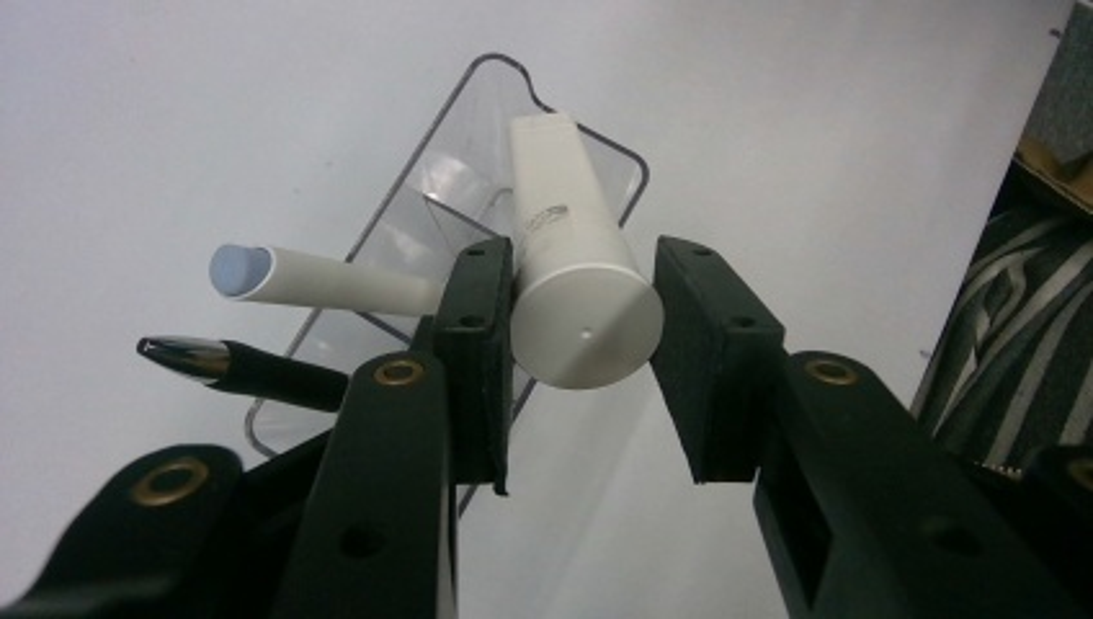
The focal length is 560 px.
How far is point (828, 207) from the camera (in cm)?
26.4
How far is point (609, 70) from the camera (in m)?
0.272
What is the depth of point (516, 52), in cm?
27.2
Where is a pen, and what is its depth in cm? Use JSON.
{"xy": [243, 370], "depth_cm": 12.6}
